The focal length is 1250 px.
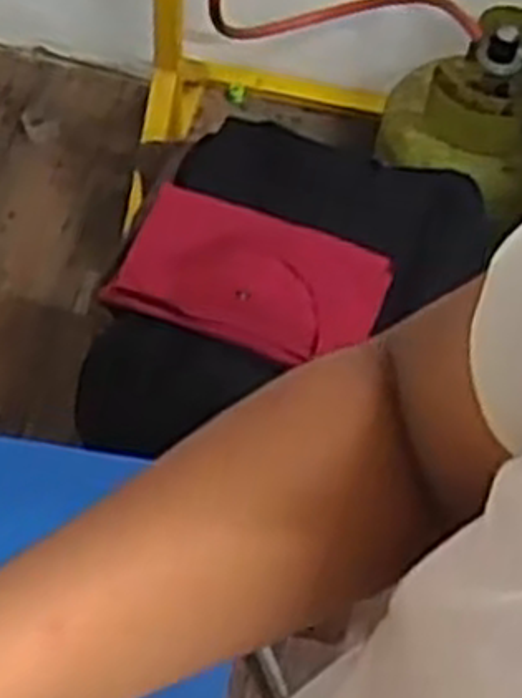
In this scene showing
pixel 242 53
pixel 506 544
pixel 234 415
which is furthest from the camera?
pixel 242 53

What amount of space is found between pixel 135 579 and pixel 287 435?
0.270 ft

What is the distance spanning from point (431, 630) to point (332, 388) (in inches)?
5.82

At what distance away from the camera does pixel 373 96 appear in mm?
2034

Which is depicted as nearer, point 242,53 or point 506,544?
point 506,544

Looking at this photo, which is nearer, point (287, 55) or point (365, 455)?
point (365, 455)

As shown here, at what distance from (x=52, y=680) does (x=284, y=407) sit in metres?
0.132

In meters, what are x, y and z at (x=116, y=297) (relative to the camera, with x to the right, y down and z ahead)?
(-0.140, -0.050, 1.212)

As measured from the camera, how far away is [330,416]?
464 millimetres

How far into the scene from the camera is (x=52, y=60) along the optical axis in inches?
84.07

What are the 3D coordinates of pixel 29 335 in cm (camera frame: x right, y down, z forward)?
(-33.9, -2.0, 182.3)

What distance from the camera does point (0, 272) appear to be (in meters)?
1.865

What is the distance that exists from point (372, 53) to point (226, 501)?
5.200 feet

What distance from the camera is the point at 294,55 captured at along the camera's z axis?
75.90 inches

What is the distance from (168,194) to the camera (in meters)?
1.277

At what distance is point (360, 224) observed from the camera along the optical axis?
51.73 inches

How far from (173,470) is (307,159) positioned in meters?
0.888

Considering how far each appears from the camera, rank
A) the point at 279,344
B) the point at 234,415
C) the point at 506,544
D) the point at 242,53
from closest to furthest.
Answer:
the point at 506,544 < the point at 234,415 < the point at 279,344 < the point at 242,53

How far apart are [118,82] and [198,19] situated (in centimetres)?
23.8

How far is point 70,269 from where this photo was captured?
1831mm

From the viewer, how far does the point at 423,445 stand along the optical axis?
475 mm

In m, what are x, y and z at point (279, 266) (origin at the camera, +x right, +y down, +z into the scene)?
(0.018, -0.081, 1.212)
